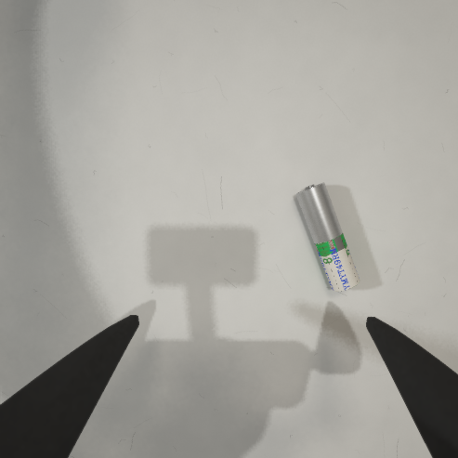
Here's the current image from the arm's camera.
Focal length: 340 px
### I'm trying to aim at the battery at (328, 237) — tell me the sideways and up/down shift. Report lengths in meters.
right by 0.044 and up by 0.024

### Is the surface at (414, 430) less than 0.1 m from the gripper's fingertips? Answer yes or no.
no

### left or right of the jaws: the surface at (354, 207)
right

